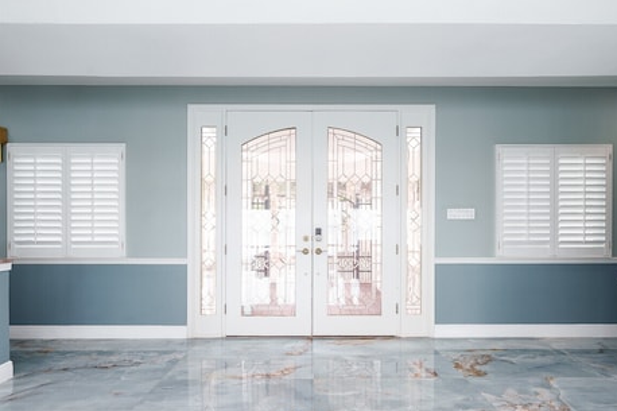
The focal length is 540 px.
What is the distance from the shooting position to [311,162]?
5.41 m

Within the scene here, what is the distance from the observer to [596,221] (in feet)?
17.6

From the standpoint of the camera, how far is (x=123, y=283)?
17.5ft

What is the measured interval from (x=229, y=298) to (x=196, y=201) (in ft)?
3.36

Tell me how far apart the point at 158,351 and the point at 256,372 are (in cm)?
118

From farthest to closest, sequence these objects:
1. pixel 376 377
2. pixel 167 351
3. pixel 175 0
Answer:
pixel 167 351, pixel 376 377, pixel 175 0

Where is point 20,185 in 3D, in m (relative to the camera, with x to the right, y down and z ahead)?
(-2.83, -0.20, 5.36)

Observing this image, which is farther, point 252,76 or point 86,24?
point 252,76

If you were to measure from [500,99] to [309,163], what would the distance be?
2.01 m

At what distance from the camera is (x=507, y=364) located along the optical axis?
14.3 feet

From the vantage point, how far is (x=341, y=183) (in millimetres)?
5415

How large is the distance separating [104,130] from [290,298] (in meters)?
2.49

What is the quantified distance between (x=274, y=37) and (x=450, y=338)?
3407 mm

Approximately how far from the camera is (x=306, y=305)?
5.38 m

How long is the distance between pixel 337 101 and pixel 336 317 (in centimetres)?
215

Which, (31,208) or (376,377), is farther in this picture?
(31,208)

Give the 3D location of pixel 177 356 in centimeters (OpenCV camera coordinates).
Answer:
(-114, 131, 467)

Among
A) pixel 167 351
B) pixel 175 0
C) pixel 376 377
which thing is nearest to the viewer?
pixel 175 0

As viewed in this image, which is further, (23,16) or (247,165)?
(247,165)

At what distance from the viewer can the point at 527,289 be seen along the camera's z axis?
17.6 ft

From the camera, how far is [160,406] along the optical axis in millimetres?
3394

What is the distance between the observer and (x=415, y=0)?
10.5 ft

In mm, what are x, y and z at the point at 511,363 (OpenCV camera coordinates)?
(1676, 1303, 4407)
